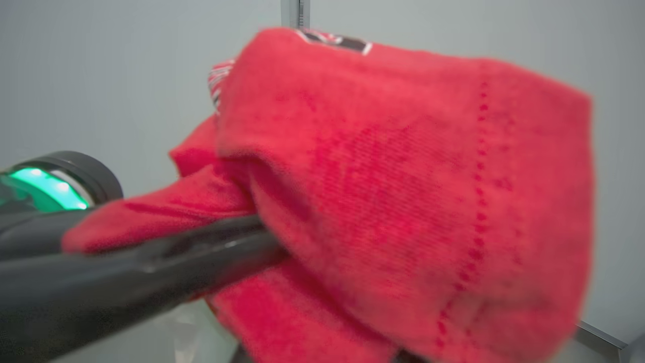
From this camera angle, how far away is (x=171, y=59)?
0.455 metres

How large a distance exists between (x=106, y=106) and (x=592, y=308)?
40.86 inches

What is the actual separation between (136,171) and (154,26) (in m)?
0.269

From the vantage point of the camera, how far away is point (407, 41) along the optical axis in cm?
52.6

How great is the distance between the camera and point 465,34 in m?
0.460

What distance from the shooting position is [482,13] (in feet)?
1.407

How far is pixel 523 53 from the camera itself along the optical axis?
1.367 ft

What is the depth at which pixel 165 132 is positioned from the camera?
0.497 m

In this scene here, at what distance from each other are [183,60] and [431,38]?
494mm

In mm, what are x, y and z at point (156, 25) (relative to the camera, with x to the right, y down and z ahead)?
(-289, -273, 422)

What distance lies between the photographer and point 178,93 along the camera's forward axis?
488 mm

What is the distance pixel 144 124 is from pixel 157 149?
0.185 feet

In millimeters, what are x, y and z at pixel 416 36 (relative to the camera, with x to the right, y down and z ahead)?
(201, -303, 512)

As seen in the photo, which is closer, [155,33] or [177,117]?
[155,33]

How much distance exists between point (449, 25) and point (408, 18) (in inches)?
3.35

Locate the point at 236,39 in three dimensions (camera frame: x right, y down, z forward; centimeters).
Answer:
(-18.4, -30.8, 53.0)

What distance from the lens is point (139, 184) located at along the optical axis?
50.0 centimetres

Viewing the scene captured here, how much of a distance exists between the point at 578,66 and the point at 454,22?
0.216 metres

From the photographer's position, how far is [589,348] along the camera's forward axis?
1.758 ft
